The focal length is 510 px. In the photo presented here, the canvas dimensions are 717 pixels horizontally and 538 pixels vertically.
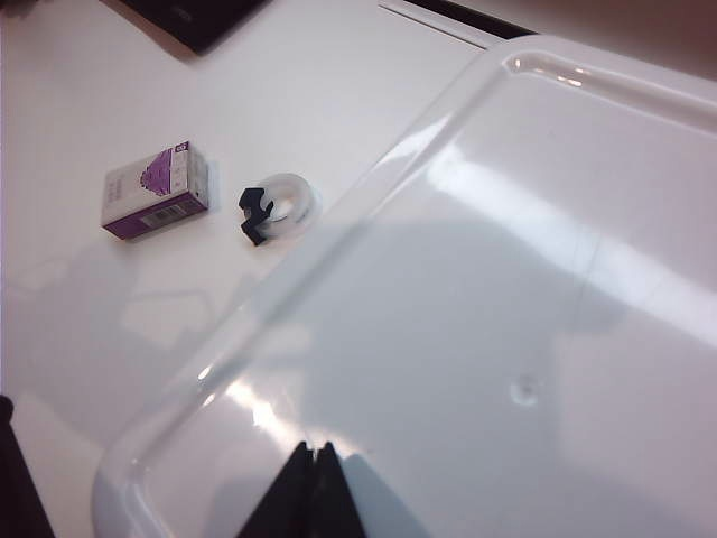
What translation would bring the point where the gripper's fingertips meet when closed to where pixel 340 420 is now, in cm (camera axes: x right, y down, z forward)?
(-0.4, 4.5, 17.8)

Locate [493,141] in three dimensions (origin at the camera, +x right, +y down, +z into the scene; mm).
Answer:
(82, -81, 328)

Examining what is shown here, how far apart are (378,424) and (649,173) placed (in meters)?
0.200

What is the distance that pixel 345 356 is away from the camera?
0.290m

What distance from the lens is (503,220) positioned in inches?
11.72

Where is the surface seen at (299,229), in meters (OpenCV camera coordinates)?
(-0.045, -0.026, 0.350)

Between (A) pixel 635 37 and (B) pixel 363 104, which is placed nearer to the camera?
(A) pixel 635 37

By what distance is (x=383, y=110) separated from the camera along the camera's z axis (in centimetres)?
37.7

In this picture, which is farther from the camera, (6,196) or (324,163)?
(6,196)

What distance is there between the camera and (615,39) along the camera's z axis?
0.333m

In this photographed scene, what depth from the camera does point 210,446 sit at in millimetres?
293

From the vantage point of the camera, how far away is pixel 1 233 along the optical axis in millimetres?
474

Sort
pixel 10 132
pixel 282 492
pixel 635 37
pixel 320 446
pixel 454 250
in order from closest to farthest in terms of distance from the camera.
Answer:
pixel 282 492 < pixel 320 446 < pixel 454 250 < pixel 635 37 < pixel 10 132

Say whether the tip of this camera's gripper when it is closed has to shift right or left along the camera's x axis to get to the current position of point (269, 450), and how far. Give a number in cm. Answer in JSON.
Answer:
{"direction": "left", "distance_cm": 4.3}

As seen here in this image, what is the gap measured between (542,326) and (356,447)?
114 mm

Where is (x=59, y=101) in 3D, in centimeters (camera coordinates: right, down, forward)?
(-33.5, -18.2, 56.2)

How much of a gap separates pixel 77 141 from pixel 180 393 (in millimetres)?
326

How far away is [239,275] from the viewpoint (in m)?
0.348

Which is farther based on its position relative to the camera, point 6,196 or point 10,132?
point 10,132

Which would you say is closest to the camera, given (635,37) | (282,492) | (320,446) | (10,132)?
(282,492)

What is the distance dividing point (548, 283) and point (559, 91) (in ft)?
0.450

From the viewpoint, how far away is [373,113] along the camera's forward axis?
1.246 ft

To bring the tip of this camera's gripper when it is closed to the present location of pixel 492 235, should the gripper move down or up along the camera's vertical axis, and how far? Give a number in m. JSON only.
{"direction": "up", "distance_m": 0.055}

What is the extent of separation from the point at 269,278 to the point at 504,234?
0.153 m

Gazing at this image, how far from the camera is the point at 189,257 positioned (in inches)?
14.70

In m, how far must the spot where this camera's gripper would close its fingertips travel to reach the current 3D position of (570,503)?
0.170

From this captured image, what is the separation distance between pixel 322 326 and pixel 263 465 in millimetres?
83
